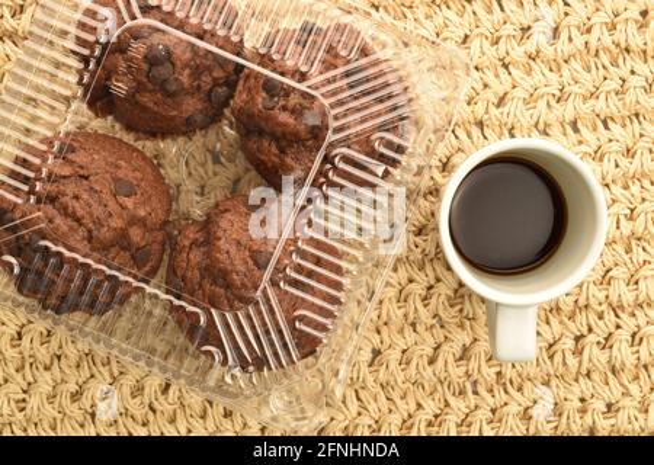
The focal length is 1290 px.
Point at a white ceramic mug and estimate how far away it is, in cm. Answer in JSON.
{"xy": [550, 273], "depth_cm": 66.1}
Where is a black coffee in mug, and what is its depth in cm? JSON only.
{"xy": [507, 217], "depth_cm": 67.9}
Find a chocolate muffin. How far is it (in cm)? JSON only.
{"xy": [301, 112], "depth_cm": 63.3}
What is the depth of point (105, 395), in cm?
72.5
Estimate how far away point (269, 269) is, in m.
0.633
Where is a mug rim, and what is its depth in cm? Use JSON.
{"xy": [567, 279], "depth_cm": 63.9}
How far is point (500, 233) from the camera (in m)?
0.679
